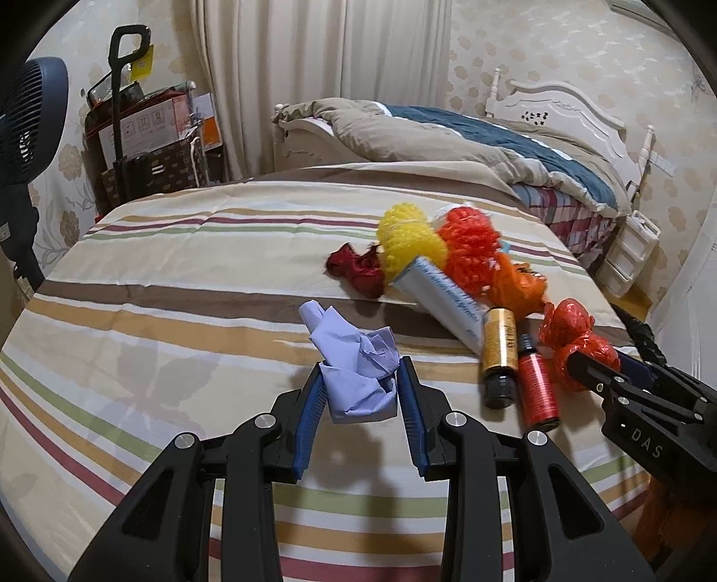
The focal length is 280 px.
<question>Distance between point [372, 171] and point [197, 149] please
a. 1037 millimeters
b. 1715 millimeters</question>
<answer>a</answer>
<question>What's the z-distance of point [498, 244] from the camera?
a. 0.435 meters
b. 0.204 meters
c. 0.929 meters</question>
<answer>b</answer>
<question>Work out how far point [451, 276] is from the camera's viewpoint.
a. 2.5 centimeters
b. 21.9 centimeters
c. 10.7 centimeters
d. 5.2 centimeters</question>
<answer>b</answer>
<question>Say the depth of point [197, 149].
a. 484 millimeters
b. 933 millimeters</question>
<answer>b</answer>
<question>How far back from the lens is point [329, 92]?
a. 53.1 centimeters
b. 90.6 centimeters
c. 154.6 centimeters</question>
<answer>c</answer>
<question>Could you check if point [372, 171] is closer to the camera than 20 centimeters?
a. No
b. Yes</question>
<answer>a</answer>
